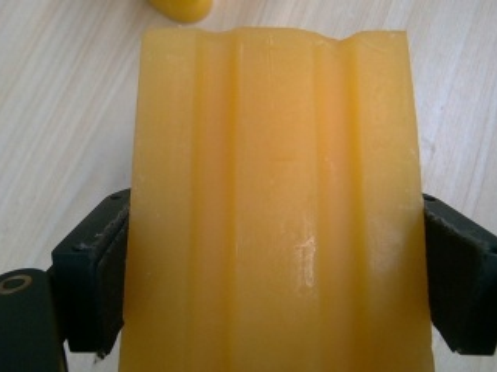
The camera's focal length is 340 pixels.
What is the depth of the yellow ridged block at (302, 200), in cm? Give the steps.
Actual size ≈ 6.6 cm
Edges: (132, 200), (421, 200)
Apparent size = 421 − 132 = 289 px
Distance = focal length × actual size ÷ apparent size = 340 × 6.6 ÷ 289 = 7.8 cm
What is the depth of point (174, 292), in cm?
7.4
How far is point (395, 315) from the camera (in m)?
0.073
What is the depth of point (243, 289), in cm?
7.3
